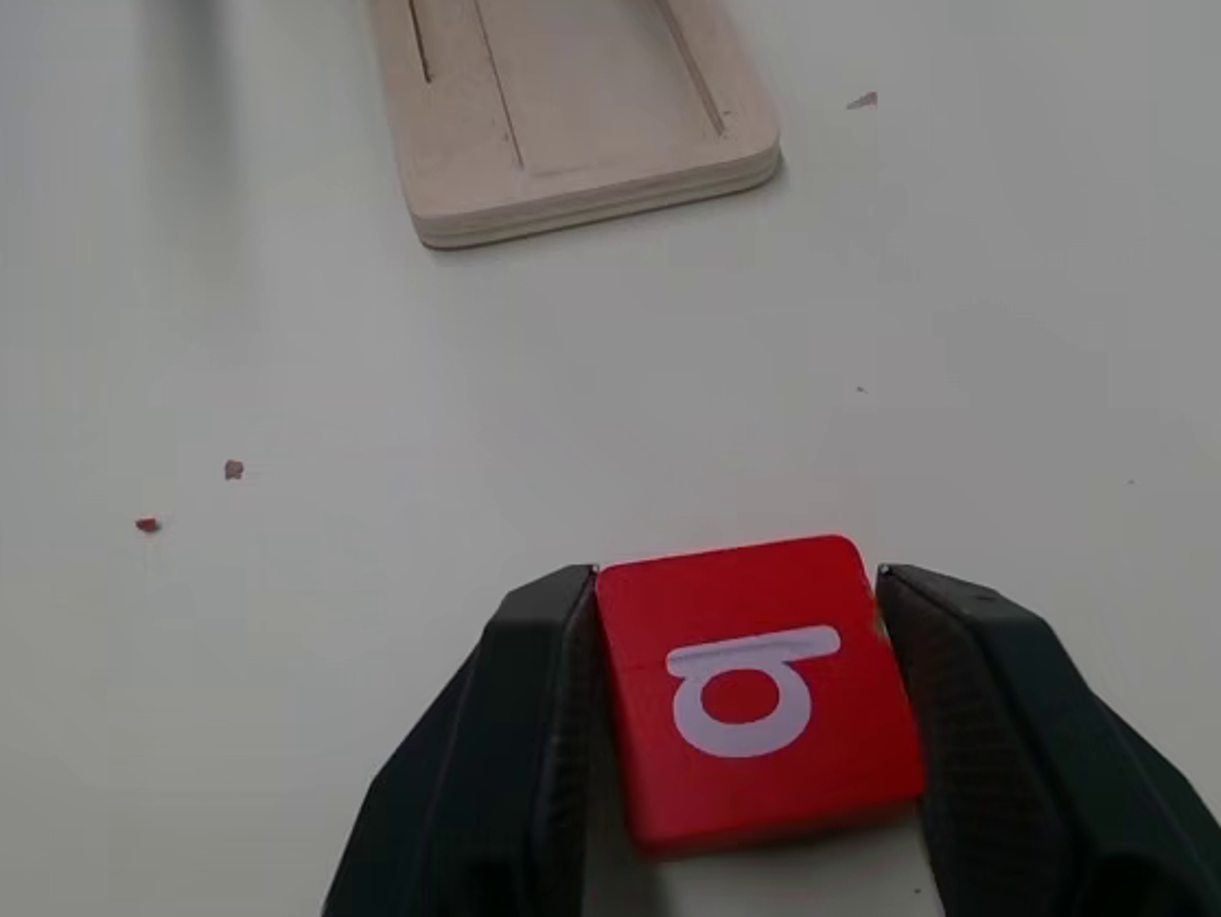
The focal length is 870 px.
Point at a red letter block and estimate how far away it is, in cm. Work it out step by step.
Position in the image: (756, 688)
Edge pixels: (740, 549), (782, 832)
Size in pixels = √((782 − 740)² + (832 − 549)²) = 286 px
Physical size ≈ 3.0 cm
Distance = focal length × physical size / size in pixels = 870 × 3.0 / 286 = 9.1 cm
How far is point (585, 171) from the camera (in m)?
0.14
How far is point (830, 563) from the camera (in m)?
0.10
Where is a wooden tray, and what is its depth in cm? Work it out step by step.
Position in the image: (570, 108)
Edge pixels: (388, 123), (747, 57)
Size in pixels = √((747 − 388)² + (123 − 57)²) = 365 px
Physical size ≈ 6.3 cm
Distance = focal length × physical size / size in pixels = 870 × 6.3 / 365 = 15.0 cm
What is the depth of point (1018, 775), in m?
0.07
